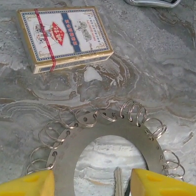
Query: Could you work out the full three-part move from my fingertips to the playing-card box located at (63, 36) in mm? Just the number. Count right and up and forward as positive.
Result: [-29, +52, +134]
